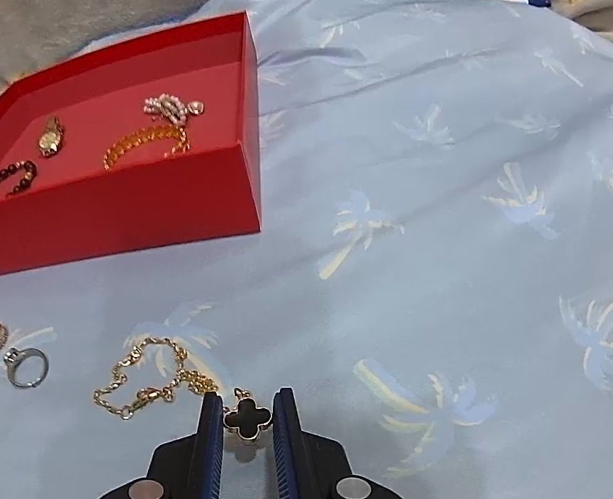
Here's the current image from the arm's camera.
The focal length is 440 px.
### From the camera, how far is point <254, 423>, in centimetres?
13.2 centimetres

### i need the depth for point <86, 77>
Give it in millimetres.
360 millimetres

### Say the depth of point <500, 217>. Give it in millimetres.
198 millimetres

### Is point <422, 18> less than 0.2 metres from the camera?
no

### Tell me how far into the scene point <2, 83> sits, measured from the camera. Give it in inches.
19.1 inches

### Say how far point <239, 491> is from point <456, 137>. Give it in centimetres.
23.1 centimetres

